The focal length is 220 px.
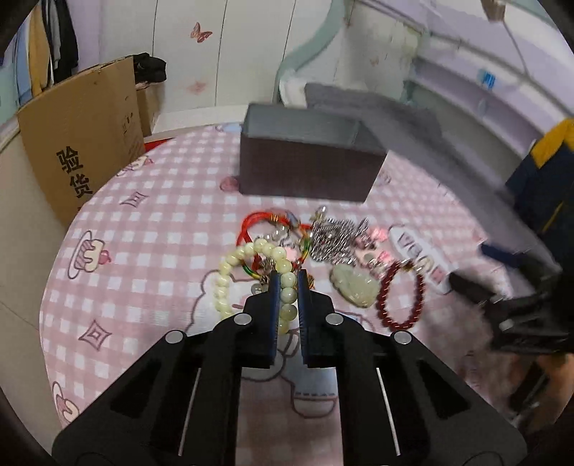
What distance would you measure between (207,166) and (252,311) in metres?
0.201

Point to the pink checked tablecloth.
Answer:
(151,251)

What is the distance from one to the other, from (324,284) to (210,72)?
1.337 m

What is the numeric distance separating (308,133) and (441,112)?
5.622 ft

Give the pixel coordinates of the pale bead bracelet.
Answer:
[233,272]

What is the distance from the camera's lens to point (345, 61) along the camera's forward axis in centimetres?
119.9

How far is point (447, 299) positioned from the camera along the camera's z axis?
0.549ft

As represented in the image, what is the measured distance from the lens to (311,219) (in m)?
0.212

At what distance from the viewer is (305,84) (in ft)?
3.687

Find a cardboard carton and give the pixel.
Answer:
[83, 136]

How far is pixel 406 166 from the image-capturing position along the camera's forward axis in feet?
1.101

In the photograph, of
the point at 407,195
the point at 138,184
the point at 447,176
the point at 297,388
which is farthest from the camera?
the point at 447,176

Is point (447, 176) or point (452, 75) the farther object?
point (452, 75)

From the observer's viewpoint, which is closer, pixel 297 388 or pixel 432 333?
pixel 297 388

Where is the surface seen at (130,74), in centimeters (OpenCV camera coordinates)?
(-60.5, -56.0, 54.0)

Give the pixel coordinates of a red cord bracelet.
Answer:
(249,222)

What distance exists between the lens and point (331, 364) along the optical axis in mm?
67

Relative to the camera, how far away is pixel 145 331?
114mm

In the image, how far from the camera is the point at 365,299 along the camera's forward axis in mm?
158

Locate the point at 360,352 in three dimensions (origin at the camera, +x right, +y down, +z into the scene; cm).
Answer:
(2.3, 4.2, 6.0)

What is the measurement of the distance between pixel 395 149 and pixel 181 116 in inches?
44.08

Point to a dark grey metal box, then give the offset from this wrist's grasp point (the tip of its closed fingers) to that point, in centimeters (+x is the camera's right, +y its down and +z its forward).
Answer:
[308, 169], offset (1.8, -8.3, 7.2)
